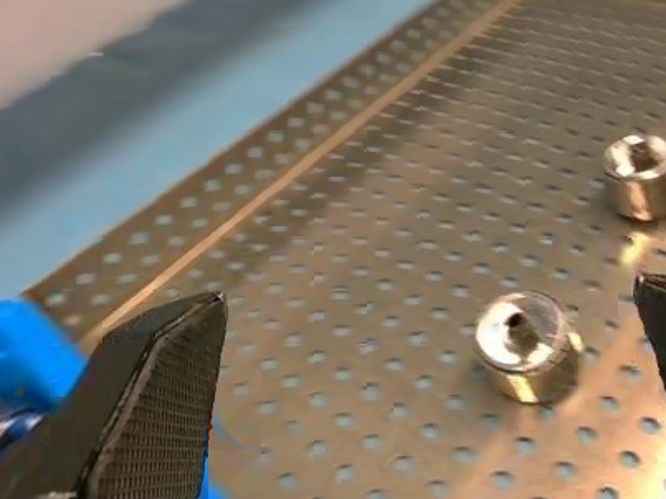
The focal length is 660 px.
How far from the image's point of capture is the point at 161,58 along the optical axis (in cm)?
51.7

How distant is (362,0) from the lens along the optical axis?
525mm

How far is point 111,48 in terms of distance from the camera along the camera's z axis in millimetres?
550

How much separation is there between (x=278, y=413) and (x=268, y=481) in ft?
0.090

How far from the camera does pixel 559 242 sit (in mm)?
285

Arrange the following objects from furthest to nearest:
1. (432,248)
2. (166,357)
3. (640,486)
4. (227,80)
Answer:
1. (227,80)
2. (432,248)
3. (640,486)
4. (166,357)

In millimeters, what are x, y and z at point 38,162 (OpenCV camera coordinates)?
(-196, -58, 440)

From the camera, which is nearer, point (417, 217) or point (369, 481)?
point (369, 481)

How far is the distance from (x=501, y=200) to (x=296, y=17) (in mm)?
294

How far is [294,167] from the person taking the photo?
0.367 metres

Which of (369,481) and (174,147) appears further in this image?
(174,147)

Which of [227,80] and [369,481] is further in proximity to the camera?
[227,80]

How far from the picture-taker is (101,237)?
0.314 meters

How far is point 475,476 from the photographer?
22.2 centimetres

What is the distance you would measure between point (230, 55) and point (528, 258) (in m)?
0.314

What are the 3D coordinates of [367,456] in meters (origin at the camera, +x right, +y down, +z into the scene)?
(0.013, 0.074, 0.236)

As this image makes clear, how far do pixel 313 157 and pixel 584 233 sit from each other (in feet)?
0.512

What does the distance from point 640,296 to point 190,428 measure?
0.239ft

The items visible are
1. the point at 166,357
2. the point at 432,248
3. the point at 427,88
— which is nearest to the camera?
the point at 166,357

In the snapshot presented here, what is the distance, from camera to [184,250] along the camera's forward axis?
1.100 feet

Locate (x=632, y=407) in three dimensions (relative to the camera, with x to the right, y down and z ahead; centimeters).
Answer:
(10.5, 5.6, 22.5)

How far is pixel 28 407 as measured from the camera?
0.768 feet

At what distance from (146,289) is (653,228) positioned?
238 millimetres
